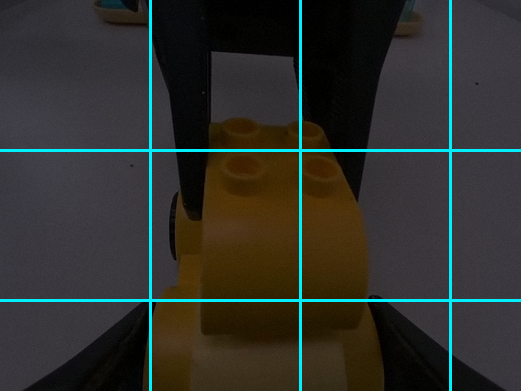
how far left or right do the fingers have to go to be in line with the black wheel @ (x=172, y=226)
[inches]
1.2in to the left

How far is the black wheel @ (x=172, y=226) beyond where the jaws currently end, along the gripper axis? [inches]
0.9in

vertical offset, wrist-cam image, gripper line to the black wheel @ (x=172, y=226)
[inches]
0.7in up

